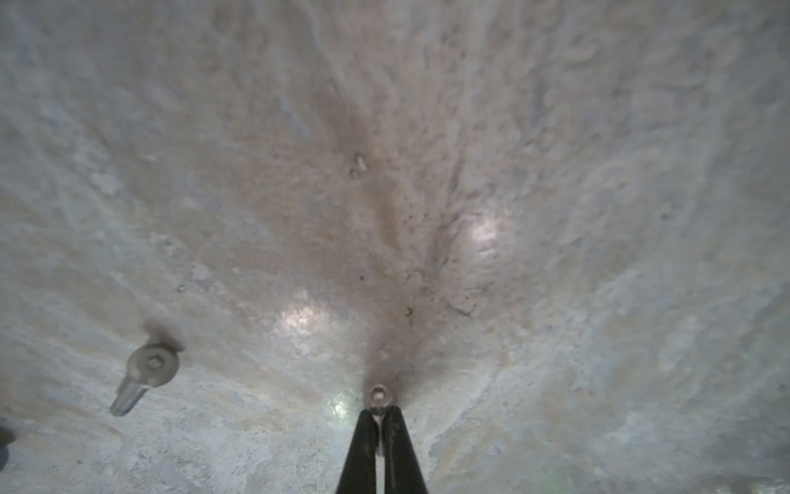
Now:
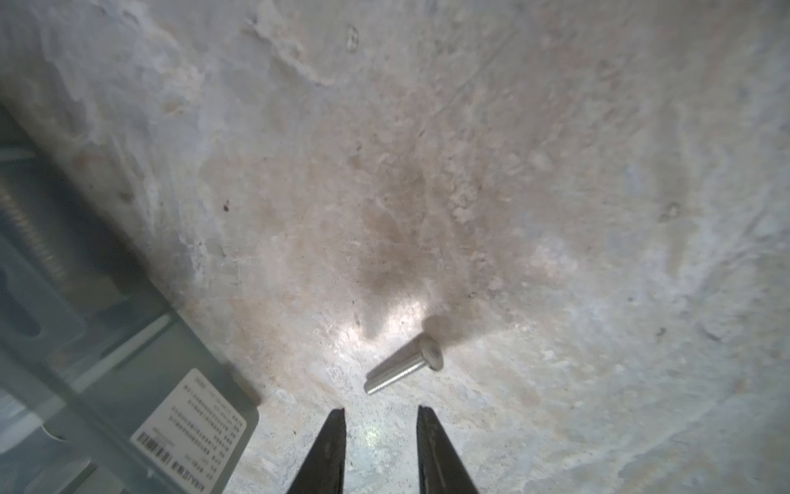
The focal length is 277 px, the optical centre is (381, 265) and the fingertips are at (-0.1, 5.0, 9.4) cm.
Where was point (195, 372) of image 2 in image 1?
out of view
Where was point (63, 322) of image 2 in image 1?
out of view
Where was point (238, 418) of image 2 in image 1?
out of view
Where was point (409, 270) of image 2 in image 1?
[84, 263]
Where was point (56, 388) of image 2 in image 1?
out of view
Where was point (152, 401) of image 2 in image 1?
out of view
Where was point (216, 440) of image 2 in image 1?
out of view
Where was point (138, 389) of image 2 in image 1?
out of view
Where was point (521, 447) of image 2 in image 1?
[326, 443]
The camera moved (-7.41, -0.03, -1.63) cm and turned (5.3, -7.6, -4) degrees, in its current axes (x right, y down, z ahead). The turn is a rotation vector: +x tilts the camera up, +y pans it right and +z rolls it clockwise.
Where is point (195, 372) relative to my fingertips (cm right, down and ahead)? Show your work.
Same point in image 1: out of view, so can't triangulate
Estimated depth ≈ 11.5 cm
Right of the camera ≈ -7.7 cm
Down from the camera ≈ 4.1 cm
Offset = (right, down, depth) - fingertips = (-7.7, 4.1, 11.5) - (-0.1, 5.0, 9.4) = (-7.6, -0.9, 2.1) cm
Would the fingertips close on that exact spot? no
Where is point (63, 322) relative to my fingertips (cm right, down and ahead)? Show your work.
Same point in image 1: out of view, so can't triangulate
Estimated depth ≈ 8.8 cm
Right of the camera = (x - centre x) * depth / focal length = (63 - 381) * 8.8 / 277 = -10.1 cm
Down from the camera = (y - centre y) * depth / focal length = (322 - 265) * 8.8 / 277 = 1.8 cm
Offset = (right, down, depth) - fingertips = (-10.1, 1.8, 8.8) - (-0.1, 5.0, 9.4) = (-10.0, -3.2, -0.6) cm
Would the fingertips close on that exact spot? no
